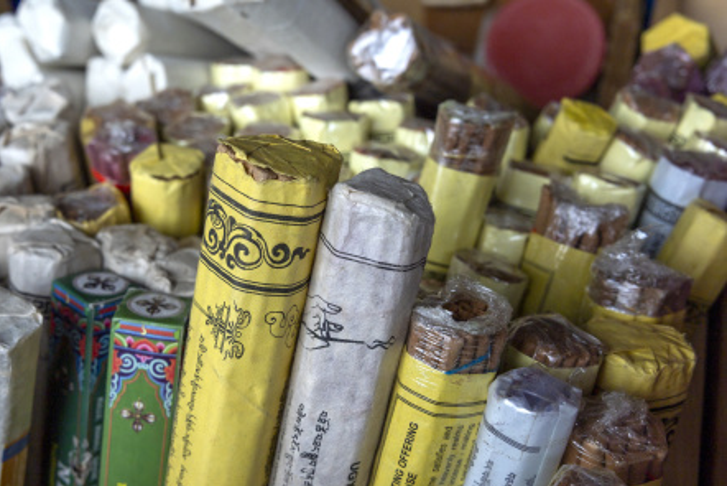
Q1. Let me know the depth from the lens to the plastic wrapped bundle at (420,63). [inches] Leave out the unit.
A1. 20.3

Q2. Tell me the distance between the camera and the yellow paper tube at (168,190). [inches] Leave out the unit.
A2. 17.0

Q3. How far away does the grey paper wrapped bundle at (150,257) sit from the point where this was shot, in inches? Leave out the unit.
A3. 15.7

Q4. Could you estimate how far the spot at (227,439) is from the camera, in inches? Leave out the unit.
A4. 13.4

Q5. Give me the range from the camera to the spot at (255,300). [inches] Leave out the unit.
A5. 12.6

